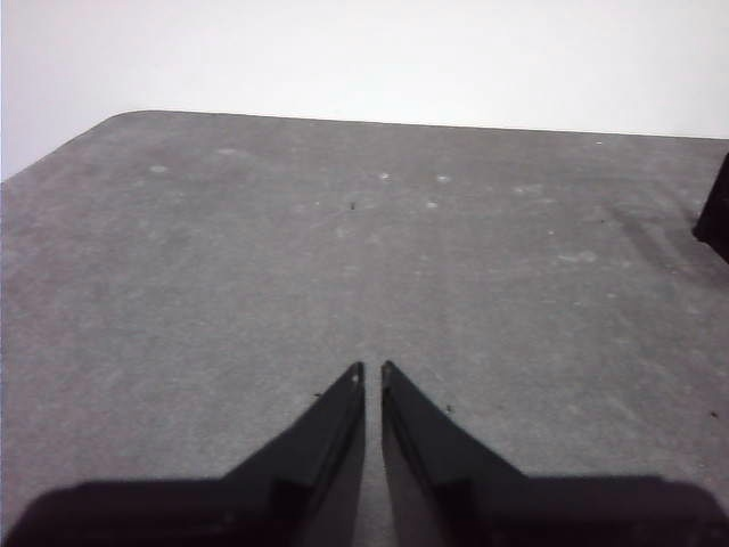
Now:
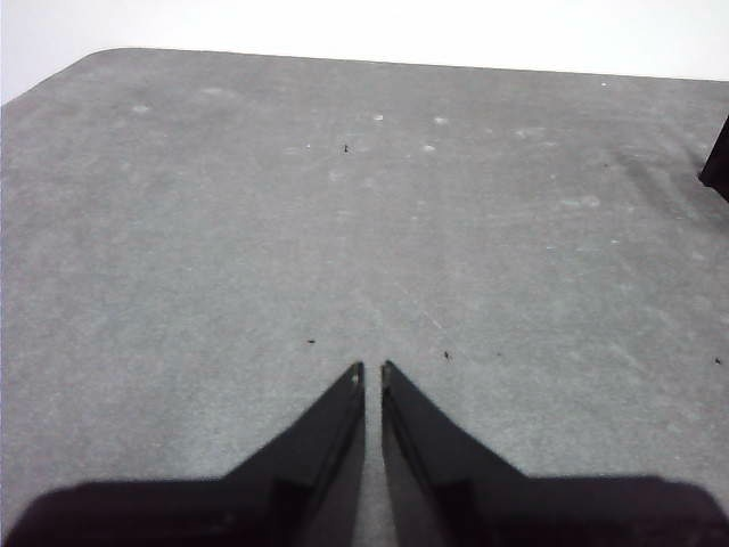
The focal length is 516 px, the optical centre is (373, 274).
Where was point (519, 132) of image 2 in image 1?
[519, 189]
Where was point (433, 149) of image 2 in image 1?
[436, 206]
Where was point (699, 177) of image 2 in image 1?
[693, 232]
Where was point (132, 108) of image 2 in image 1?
[150, 169]
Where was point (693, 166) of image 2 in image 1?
[687, 222]
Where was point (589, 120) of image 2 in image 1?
[585, 177]
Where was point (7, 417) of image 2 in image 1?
[25, 469]
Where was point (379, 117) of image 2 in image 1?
[385, 176]
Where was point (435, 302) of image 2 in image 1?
[438, 356]
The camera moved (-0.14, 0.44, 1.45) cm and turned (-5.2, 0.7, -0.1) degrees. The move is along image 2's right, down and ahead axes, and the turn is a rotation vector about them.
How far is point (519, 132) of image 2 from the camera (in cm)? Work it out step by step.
Same point in image 1: (519, 189)
Lens distortion: small
Without the rotation = (519, 189) rotated by (5.2, -0.7, 0.1) degrees = (515, 141)
Disparity in y = 141 - 132 = 9 px, too small to triangulate
Depth ≈ 51.8 cm
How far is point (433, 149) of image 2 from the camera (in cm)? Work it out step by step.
Same point in image 1: (436, 206)
Lens distortion: small
Without the rotation = (436, 206) rotated by (5.2, -0.7, 0.1) degrees = (431, 158)
Disparity in y = 158 - 149 = 9 px, too small to triangulate
Depth ≈ 47.7 cm
